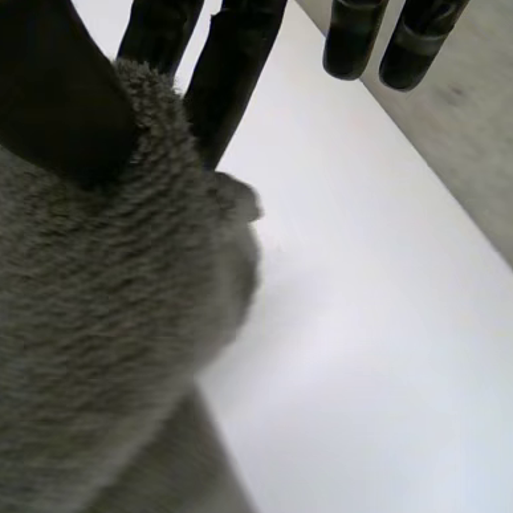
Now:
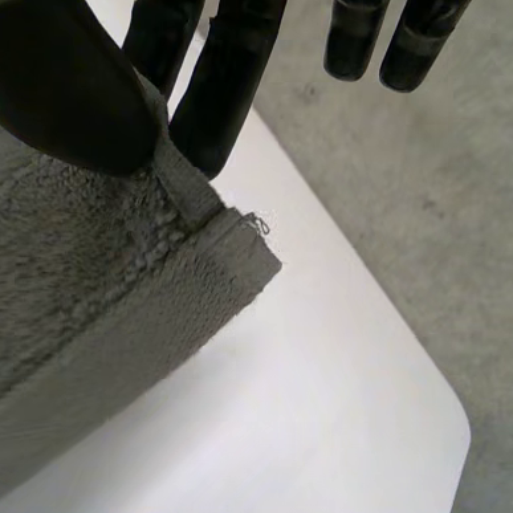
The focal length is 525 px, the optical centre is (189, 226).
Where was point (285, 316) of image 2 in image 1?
[455, 361]
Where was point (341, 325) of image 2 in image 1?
[510, 362]
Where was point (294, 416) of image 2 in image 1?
[483, 485]
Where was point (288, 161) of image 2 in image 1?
[428, 168]
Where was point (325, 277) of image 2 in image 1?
[485, 305]
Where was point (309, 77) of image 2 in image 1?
[453, 76]
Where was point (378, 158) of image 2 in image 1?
out of view
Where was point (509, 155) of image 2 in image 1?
out of view
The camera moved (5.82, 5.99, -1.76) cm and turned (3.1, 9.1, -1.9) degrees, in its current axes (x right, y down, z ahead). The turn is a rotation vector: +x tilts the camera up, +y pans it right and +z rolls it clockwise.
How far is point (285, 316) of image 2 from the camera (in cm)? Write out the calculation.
Same point in image 1: (455, 361)
Lens distortion: small
With the camera's turn undone = (455, 361) rotated by (-3.1, -9.1, 1.9) degrees = (356, 389)
Disparity in y = 389 − 316 = 73 px
Pixels from centre = 389 − 226 = 163 px
Depth = (focal length × move down − pixels from centre × move ahead) / disparity = (525 × 5.99 − 163 × (-1.76)) / 73 = (3144.75 − (-286.88)) / 73 = 3431.63 / 73 = 47.0 cm
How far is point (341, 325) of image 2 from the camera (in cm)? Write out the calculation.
Same point in image 1: (510, 362)
Lens distortion: small
With the camera's turn undone = (510, 362) rotated by (-3.1, -9.1, 1.9) degrees = (404, 390)
Disparity in y = 390 − 325 = 65 px
Pixels from centre = 390 − 226 = 164 px
Depth = (focal length × move down − pixels from centre × move ahead) / disparity = (525 × 5.99 − 164 × (-1.76)) / 65 = (3144.75 − (-288.64)) / 65 = 3433.39 / 65 = 52.8 cm
